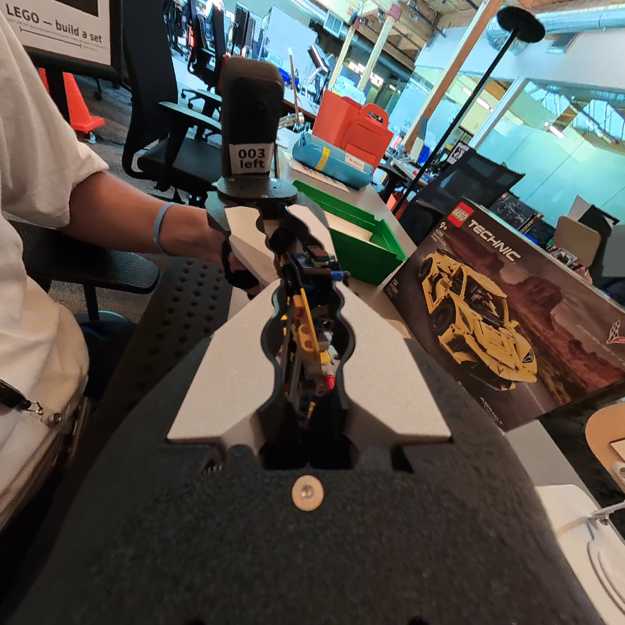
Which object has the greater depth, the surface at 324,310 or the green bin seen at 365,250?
green bin seen at 365,250
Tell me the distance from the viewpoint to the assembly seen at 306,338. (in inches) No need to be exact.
5
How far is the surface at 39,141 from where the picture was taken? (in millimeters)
267
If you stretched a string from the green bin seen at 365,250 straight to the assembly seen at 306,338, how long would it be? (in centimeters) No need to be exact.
50
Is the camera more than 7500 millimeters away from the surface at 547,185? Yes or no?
no
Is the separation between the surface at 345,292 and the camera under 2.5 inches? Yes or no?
no
